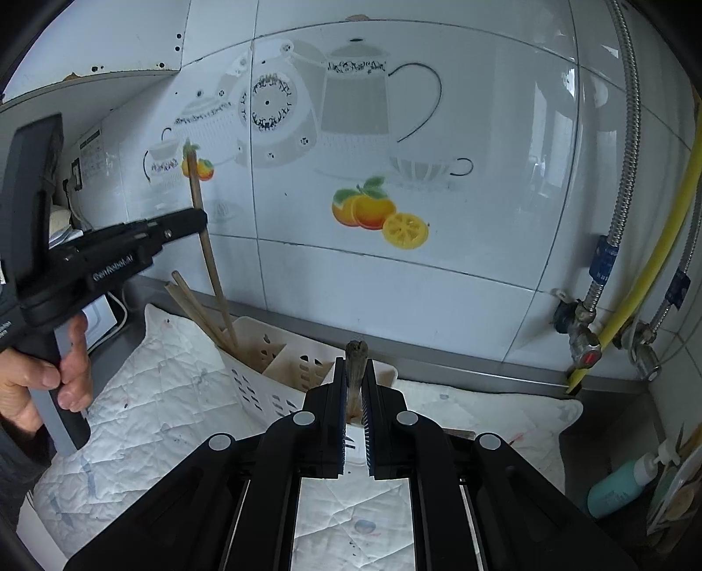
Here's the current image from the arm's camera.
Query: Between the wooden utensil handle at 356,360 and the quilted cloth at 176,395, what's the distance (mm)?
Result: Roughly 390 mm.
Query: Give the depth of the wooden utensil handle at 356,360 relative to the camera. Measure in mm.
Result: It's roughly 117 mm from the lens.
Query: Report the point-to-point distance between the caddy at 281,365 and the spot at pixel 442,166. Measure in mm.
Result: Approximately 263 mm.
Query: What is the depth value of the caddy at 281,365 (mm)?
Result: It's roughly 291 mm from the lens.
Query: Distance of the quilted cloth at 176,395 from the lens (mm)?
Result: Maybe 350 mm.
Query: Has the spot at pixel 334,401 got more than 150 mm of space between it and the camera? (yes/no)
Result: no
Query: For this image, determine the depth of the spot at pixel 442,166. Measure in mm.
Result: Estimated at 212 mm.
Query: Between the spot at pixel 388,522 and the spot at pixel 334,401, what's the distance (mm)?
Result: My estimate is 269 mm.
